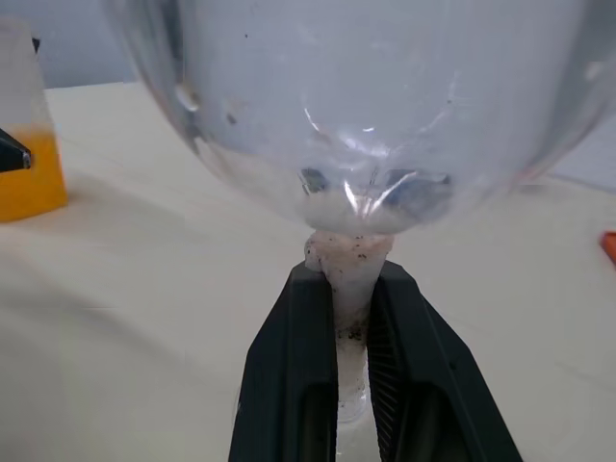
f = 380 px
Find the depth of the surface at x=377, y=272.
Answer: 77 mm.
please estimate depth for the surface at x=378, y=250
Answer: 75 mm.
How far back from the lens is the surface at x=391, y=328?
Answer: 67 mm.
